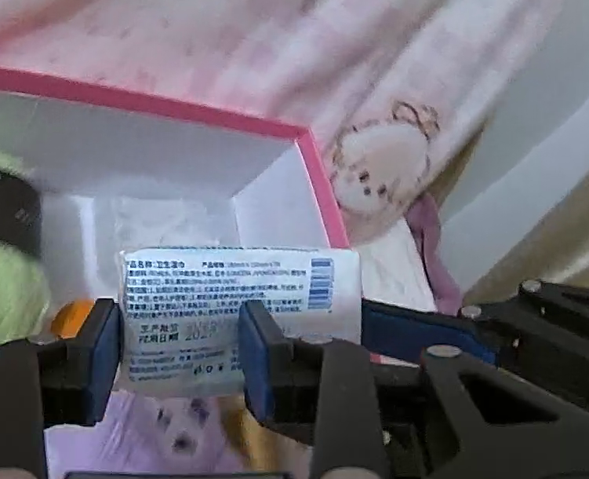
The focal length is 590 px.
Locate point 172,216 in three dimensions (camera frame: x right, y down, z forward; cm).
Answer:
(-7.6, -1.4, 36.3)

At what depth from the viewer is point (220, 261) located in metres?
0.155

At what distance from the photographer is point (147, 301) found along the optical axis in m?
0.144

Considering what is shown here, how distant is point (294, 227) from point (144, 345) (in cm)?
21.2

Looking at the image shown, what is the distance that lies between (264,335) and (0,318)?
0.159m

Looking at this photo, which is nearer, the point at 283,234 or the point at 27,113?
the point at 27,113

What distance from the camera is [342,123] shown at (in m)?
0.381

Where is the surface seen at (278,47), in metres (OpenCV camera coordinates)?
(-0.008, -0.114, 0.340)

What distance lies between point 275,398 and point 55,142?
23.7 cm

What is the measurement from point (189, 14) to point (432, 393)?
278 mm

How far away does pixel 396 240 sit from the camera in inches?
20.06

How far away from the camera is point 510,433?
0.245 feet

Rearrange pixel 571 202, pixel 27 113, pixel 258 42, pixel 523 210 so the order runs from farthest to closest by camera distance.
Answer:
pixel 523 210
pixel 571 202
pixel 258 42
pixel 27 113

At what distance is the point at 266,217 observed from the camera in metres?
0.367

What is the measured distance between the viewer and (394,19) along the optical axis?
34.7cm

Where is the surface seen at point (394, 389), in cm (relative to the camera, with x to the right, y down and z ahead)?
(1.7, 2.5, 9.6)

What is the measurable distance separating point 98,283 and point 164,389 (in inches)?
7.75

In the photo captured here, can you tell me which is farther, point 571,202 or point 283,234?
point 571,202

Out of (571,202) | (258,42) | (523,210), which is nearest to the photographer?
(258,42)

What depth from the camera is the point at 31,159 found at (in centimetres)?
29.5

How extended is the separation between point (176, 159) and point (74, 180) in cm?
6.2

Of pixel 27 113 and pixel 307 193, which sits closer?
pixel 27 113

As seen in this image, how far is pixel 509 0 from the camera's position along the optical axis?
0.356 metres
